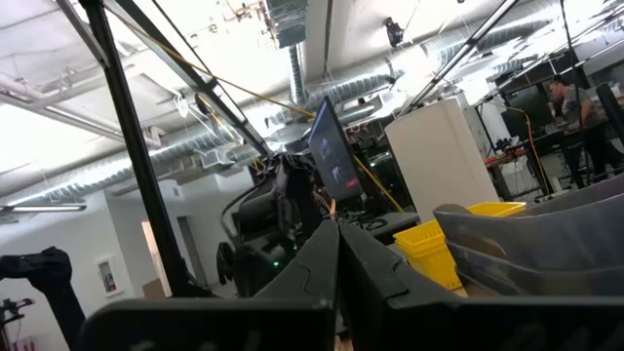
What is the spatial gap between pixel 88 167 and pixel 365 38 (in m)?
3.797

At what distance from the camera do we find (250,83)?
3.561 m

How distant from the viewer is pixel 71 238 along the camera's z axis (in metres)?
4.415

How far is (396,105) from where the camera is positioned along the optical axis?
4692 millimetres

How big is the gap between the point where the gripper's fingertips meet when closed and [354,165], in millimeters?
1045

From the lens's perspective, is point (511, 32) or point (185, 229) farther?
point (185, 229)

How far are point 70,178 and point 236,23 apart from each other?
9.976 feet

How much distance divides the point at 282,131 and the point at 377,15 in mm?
2115

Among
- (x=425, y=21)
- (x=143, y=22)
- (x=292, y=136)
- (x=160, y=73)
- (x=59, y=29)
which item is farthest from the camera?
(x=292, y=136)

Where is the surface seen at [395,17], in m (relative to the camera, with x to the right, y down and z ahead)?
(0.950, -1.770, 3.462)

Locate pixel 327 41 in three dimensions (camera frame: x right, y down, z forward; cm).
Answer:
(19.6, -149.2, 345.4)

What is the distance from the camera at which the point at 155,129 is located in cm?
381.2

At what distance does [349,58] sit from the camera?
3.955m

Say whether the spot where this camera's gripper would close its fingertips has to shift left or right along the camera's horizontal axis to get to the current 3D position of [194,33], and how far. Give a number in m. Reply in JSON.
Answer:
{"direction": "left", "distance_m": 0.969}

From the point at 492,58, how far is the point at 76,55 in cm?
491.7

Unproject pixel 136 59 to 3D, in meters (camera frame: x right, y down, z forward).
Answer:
(-1.444, -0.980, 2.612)

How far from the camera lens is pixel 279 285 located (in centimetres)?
6.3

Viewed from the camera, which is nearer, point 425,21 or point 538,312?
point 538,312

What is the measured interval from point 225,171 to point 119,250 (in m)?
1.871

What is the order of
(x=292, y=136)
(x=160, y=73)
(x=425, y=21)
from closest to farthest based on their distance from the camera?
(x=160, y=73) < (x=425, y=21) < (x=292, y=136)

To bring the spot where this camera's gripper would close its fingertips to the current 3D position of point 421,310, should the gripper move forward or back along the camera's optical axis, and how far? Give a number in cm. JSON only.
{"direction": "back", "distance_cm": 6.2}

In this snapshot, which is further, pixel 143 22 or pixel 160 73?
pixel 160 73

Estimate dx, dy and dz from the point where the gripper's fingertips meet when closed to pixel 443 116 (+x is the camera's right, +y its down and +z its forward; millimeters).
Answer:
(240, -132, 479)

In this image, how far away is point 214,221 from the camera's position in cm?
486.5

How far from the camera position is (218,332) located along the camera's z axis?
0.036 meters

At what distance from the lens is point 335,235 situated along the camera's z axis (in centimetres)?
9.0

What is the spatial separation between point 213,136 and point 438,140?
12.664 ft
